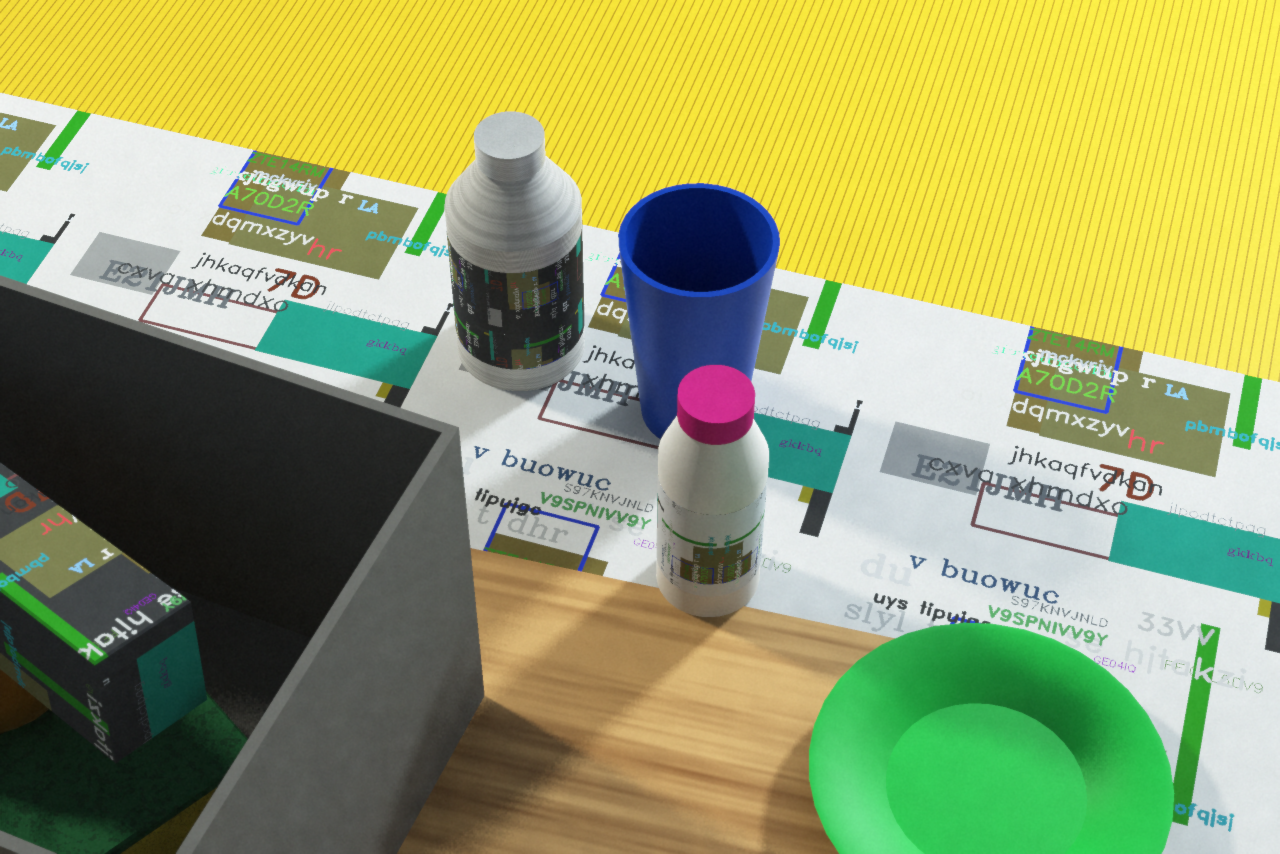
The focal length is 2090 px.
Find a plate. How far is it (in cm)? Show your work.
Location: (987, 751)
Edges: (811, 738), (1160, 738)
Apparent span = 1160 - 811 = 349 px
Actual span ≈ 13.8 cm
Depth = focal length · actual span / apparent span = 2090 · 13.8 / 349 = 82.6 cm
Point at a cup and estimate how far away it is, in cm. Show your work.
Location: (694, 258)
Edges: (628, 317), (768, 298)
Apparent span = √((768 - 628)² + (317 - 298)²) = 141 px
Actual span ≈ 6.1 cm
Depth = focal length · actual span / apparent span = 2090 · 6.1 / 141 = 90.4 cm
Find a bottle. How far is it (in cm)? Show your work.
Location: (516, 259)
Edges: (448, 253), (582, 249)
Apparent span = √((582 - 448)² + (253 - 249)²) = 134 px
Actual span ≈ 5.9 cm
Depth = focal length · actual span / apparent span = 2090 · 5.9 / 134 = 92.0 cm
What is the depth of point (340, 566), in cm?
82.0
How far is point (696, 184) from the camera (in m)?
0.899
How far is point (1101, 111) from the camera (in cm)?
200.2
